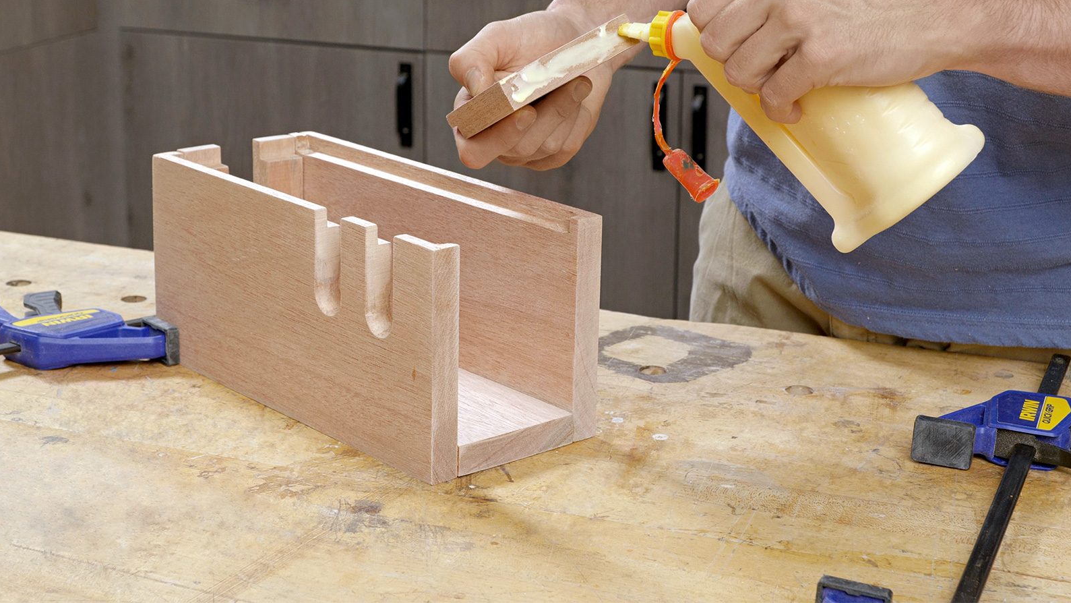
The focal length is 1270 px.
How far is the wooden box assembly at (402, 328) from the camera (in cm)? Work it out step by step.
Edges: (154, 243), (595, 373)
Real span ~ 30.6 cm
Span in the image = sqrt((595 - 154)**2 + (373 - 243)**2) = 460 px
Distance = focal length * real span / span in the image = 1270 * 30.6 / 460 = 84.5 cm
